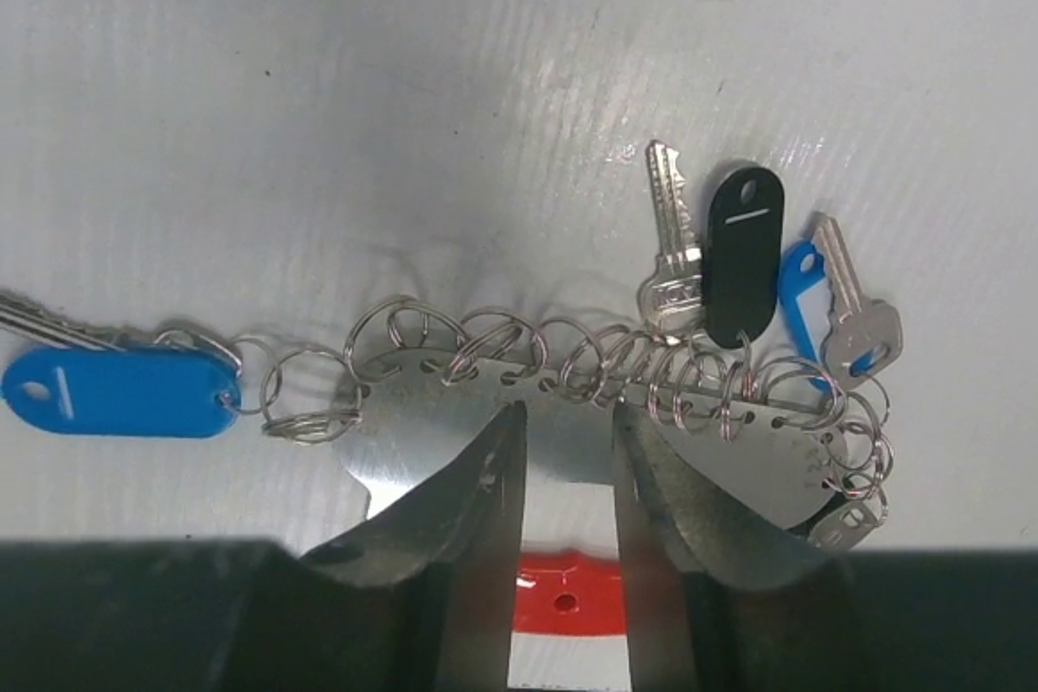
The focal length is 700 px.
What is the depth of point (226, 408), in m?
0.163
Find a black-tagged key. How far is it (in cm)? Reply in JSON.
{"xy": [744, 220], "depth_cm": 17.1}
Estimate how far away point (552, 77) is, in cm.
15.2
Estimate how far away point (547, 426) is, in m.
0.188
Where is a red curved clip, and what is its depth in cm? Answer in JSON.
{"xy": [569, 594], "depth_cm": 21.0}
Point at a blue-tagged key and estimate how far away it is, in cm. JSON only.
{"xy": [65, 390], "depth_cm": 15.4}
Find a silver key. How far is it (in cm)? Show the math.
Pixel: (672, 292)
Endpoints: (669, 147), (669, 338)
Size in pixels = 338 - 147 = 191 px
True size ≈ 4.9 cm
Distance from the camera = focal length × true size / size in pixels = 700 × 4.9 / 191 = 18.0 cm
